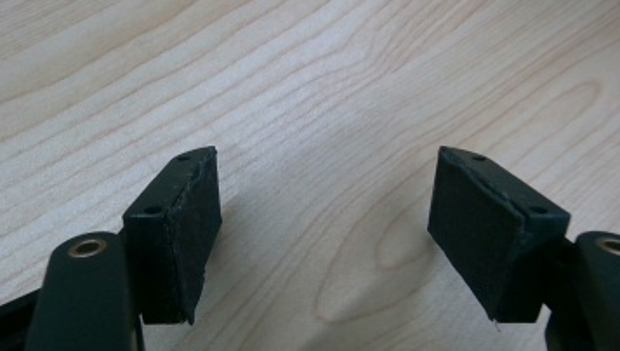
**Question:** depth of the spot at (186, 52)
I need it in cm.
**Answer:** ~13.3 cm

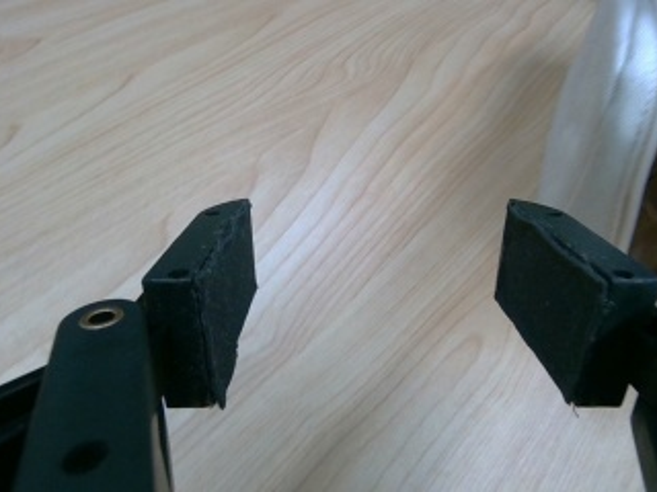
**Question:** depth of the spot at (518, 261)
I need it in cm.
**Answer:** ~9.4 cm

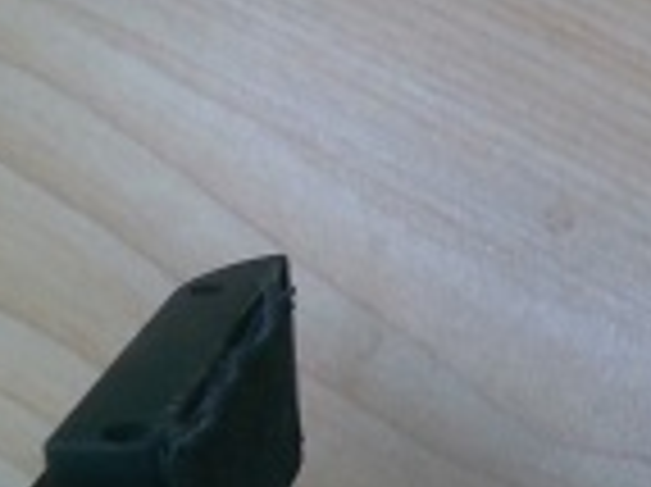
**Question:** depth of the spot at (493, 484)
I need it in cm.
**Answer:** ~12.1 cm

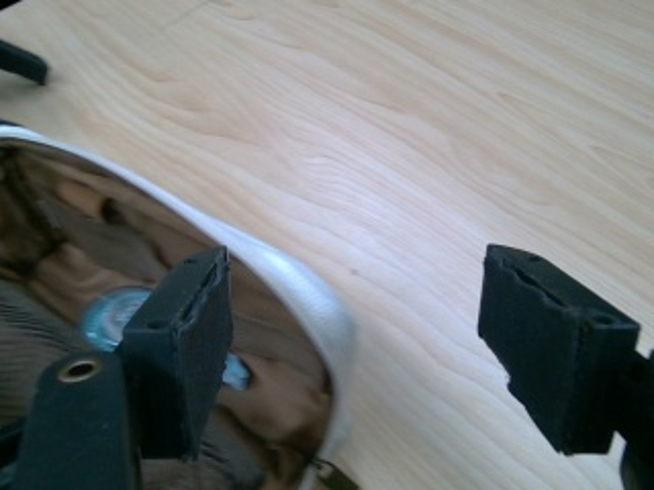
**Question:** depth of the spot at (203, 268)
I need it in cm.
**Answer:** ~8.8 cm

